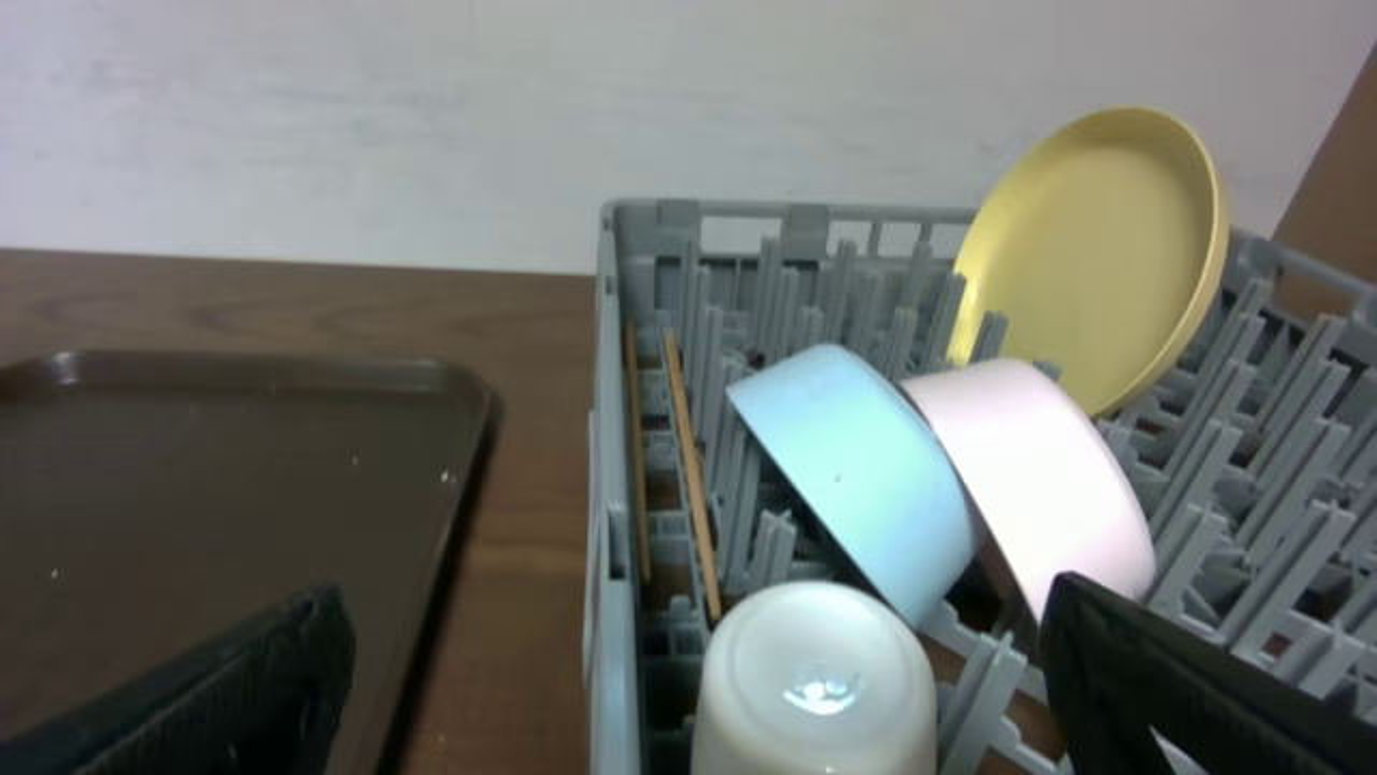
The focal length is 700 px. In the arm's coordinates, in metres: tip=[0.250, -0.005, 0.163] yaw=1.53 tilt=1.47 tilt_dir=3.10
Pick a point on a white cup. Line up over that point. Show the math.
White cup: at (818, 679)
Going straight down, the gripper lands: below the picture
Error right in the picture ~ 0.035 m
Error up in the picture ~ 0.045 m
Picture right, in the arm's axes = (cos(yaw), sin(yaw)) = (cos(1.53), sin(1.53)) = (0.041, 0.999)
Picture up, in the arm's axes = (-sin(yaw), cos(yaw)) = (-0.999, 0.041)
Move = error right * picture right + error up * picture up = 0.035 * (0.041, 0.999) + 0.045 * (-0.999, 0.041) = (-0.044, 0.037) m
New position = tip + move = (0.250, -0.005) + (-0.044, 0.037) = (0.206, 0.032) m
Length of the move = sqrt((-0.044)**2 + 0.037**2) = 0.057 m
Lined up already (within 0.02 m)? 0.057 >= 0.02, so no
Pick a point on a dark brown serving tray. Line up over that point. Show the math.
Dark brown serving tray: at (194, 496)
Going straight down, the gripper lands: below the picture
Error right in the picture ~ -0.238 m
Error up in the picture ~ 0.203 m
Picture right, in the arm's axes = (cos(yaw), sin(yaw)) = (cos(1.53), sin(1.53)) = (0.041, 0.999)
Picture up, in the arm's axes = (-sin(yaw), cos(yaw)) = (-0.999, 0.041)
Move = error right * picture right + error up * picture up = -0.238 * (0.041, 0.999) + 0.203 * (-0.999, 0.041) = (-0.213, -0.229) m
New position = tip + move = (0.250, -0.005) + (-0.213, -0.229) = (0.037, -0.234) m
Length of the move = sqrt((-0.213)**2 + (-0.229)**2) = 0.313 m
Lined up already (within 0.02 m)? 0.313 >= 0.02, so no
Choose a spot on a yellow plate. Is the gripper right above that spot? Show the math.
Yellow plate: at (1094, 255)
Going straight down, the gripper lands: below the picture
Error right in the picture ~ 0.226 m
Error up in the picture ~ 0.303 m
Picture right, in the arm's axes = (cos(yaw), sin(yaw)) = (cos(1.53), sin(1.53)) = (0.041, 0.999)
Picture up, in the arm's axes = (-sin(yaw), cos(yaw)) = (-0.999, 0.041)
Move = error right * picture right + error up * picture up = 0.226 * (0.041, 0.999) + 0.303 * (-0.999, 0.041) = (-0.293, 0.238) m
New position = tip + move = (0.250, -0.005) + (-0.293, 0.238) = (-0.043, 0.233) m
Length of the move = sqrt((-0.293)**2 + 0.238**2) = 0.377 m
Lined up (within 0.02 m)? 0.377 >= 0.02, so no
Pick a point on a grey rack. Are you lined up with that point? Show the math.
Grey rack: at (614, 496)
Going straight down, the gripper lands: below the picture
Error right in the picture ~ -0.020 m
Error up in the picture ~ 0.111 m
Picture right, in the arm's axes = (cos(yaw), sin(yaw)) = (cos(1.53), sin(1.53)) = (0.041, 0.999)
Picture up, in the arm's axes = (-sin(yaw), cos(yaw)) = (-0.999, 0.041)
Move = error right * picture right + error up * picture up = -0.020 * (0.041, 0.999) + 0.111 * (-0.999, 0.041) = (-0.112, -0.015) m
New position = tip + move = (0.250, -0.005) + (-0.112, -0.015) = (0.138, -0.020) m
Length of the move = sqrt((-0.112)**2 + (-0.015)**2) = 0.113 m
Lined up (within 0.02 m)? 0.113 >= 0.02, so no
